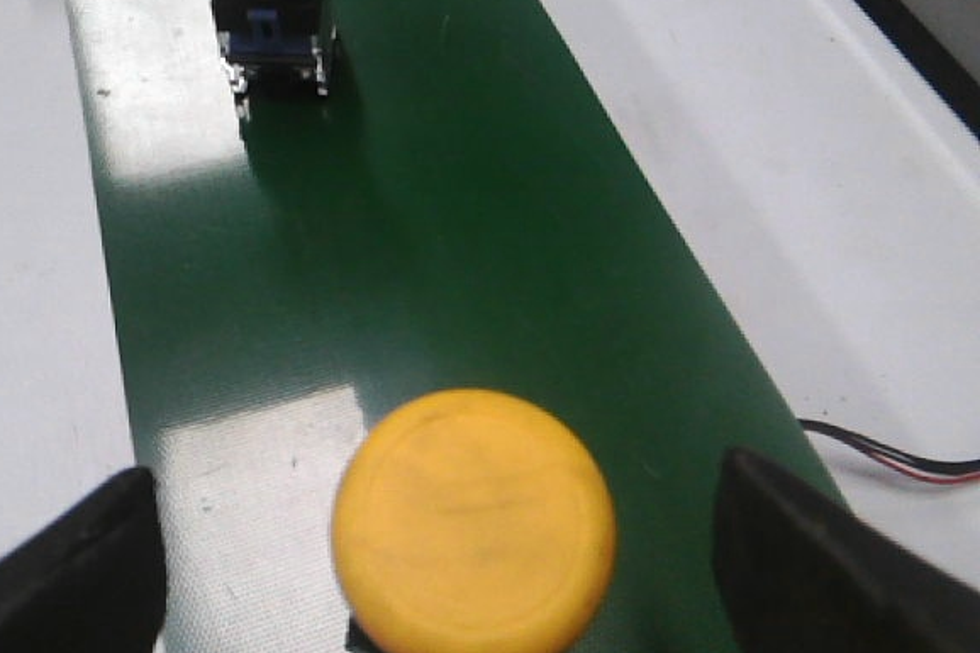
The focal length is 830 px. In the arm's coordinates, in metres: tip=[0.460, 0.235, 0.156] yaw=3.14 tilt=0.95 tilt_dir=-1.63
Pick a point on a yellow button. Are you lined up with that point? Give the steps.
Yellow button: at (477, 533)
Spot straight below the gripper: (453, 523)
Error right in the picture ≈ 0.003 m
Error up in the picture ≈ -0.002 m
Picture right, in the arm's axes = (cos(yaw), sin(yaw)) = (cos(3.14), sin(3.14)) = (-1.000, 0.002)
Picture up, in the arm's axes = (-sin(yaw), cos(yaw)) = (-0.002, -1.000)
Move = error right * picture right + error up * picture up = 0.003 * (-1.000, 0.002) + (-0.002) * (-0.002, -1.000) = (-0.003, 0.002) m
Goal = tip + move = (0.460, 0.235) + (-0.003, 0.002) = (0.457, 0.237) m
Length of the move = sqrt((-0.003)^2 + 0.002^2) = 0.004 m
Lined up (within 0.02 m)? 0.004 < 0.02, so yes
